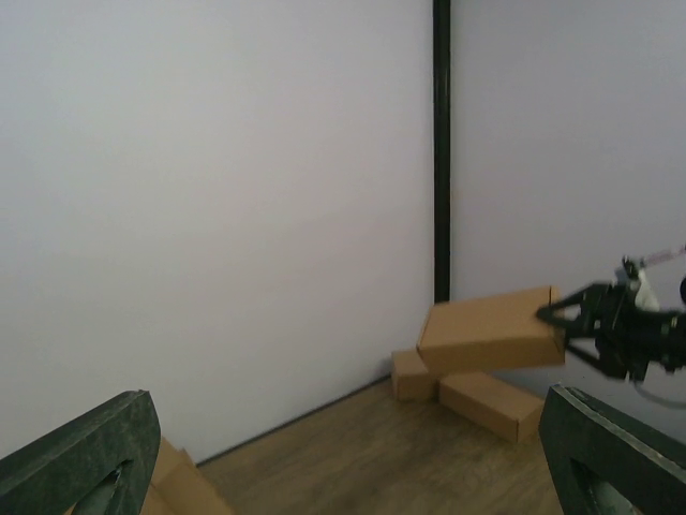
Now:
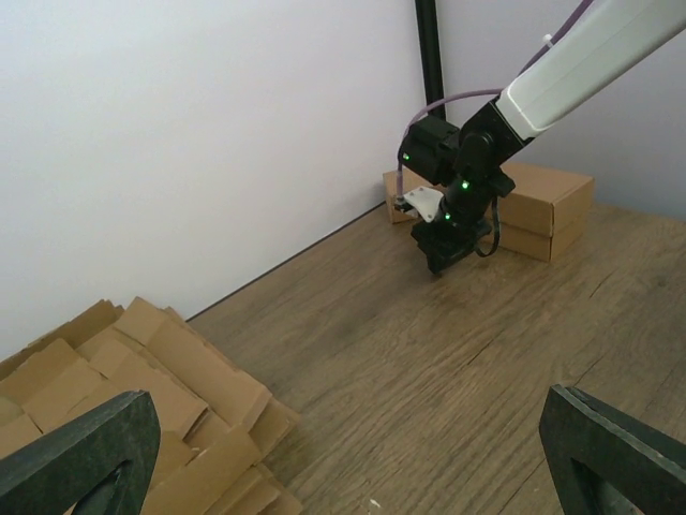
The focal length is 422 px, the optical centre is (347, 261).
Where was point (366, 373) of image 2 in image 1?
out of view
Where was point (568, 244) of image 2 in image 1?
hidden
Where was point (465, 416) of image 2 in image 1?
out of view
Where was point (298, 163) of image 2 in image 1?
[323, 333]
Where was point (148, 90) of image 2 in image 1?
[223, 264]
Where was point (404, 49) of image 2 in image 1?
[423, 253]
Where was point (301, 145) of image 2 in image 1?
[329, 319]
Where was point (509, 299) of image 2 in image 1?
[500, 497]
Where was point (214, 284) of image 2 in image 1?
[229, 432]
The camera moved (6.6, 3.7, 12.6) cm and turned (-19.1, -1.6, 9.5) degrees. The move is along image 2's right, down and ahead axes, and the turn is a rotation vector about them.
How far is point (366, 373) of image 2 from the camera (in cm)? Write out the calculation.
In image 1: out of view, so can't triangulate
Depth ~ 51.7 cm
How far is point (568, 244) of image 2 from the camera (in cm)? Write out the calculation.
In image 1: hidden, so can't triangulate
Depth ~ 63.2 cm
